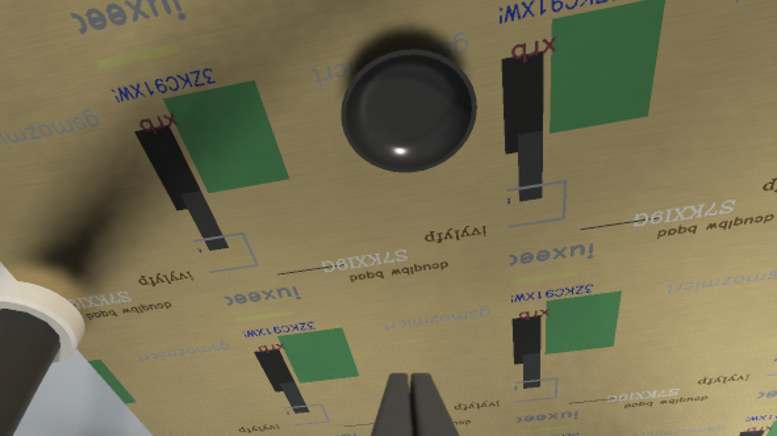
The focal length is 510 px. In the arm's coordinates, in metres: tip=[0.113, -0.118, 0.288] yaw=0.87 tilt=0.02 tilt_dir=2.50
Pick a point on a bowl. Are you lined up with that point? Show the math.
Bowl: at (409, 110)
Where the gripper would land: (382, 59)
Offset right in the image ≈ 0.019 m
Offset up in the image ≈ -0.039 m
Image right, in the arm's axes = (cos(yaw), sin(yaw)) = (cos(0.87), sin(0.87)) = (0.645, 0.764)
Image up, in the arm's axes = (-sin(yaw), cos(yaw)) = (-0.764, 0.645)
Move = offset right · image right + offset up · image up = 0.019 · (0.645, 0.764) + (-0.039) · (-0.764, 0.645) = (0.042, -0.011) m
New position = tip + move = (0.113, -0.118) + (0.042, -0.011) = (0.155, -0.129) m
Distance to move = √(0.042² + (-0.011)²) = 0.043 m
Lined up (within 0.02 m)? 0.043 ≥ 0.02, so no
